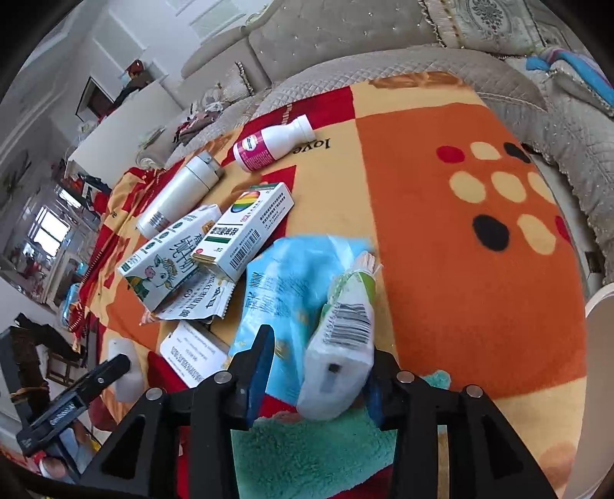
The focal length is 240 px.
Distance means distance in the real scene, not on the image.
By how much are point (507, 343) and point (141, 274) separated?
0.905ft

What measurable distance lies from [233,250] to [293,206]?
0.08m

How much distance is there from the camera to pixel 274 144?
273 mm

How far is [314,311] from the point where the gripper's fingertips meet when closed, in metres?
0.02

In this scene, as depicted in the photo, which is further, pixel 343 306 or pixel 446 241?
pixel 446 241

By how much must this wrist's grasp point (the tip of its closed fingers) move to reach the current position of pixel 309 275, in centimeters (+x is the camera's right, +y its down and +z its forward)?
(-0.1, -3.5, 2.4)

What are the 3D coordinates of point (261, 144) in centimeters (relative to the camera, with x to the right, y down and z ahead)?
(-6.2, -16.5, 27.1)

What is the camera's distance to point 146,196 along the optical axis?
614mm

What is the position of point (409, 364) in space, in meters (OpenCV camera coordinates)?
(0.058, 0.053, 0.121)

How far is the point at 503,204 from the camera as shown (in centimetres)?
13.3

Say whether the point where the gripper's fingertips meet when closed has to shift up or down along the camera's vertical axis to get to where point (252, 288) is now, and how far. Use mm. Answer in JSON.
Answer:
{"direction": "up", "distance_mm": 25}

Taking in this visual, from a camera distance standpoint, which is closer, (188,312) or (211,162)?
(188,312)

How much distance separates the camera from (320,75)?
2.687 ft

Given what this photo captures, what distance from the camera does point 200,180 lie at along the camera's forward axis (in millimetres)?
325

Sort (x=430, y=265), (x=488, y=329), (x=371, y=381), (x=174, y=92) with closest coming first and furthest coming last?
1. (x=371, y=381)
2. (x=488, y=329)
3. (x=430, y=265)
4. (x=174, y=92)

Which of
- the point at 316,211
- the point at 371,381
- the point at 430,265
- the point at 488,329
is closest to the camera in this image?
the point at 371,381

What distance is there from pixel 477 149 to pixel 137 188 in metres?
0.94

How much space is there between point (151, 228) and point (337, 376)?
0.36 meters

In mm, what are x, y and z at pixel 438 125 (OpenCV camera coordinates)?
(148, -169, 203)

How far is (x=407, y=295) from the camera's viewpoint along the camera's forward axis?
0.14m

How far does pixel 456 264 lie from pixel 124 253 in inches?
26.16

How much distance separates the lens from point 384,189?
192mm

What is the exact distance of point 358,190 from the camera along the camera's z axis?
205 millimetres

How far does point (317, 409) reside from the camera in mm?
89

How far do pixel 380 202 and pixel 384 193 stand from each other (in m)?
0.01

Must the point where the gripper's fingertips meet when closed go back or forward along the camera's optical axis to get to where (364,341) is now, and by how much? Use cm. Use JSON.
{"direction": "back", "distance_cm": 4.3}

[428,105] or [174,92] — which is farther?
[174,92]
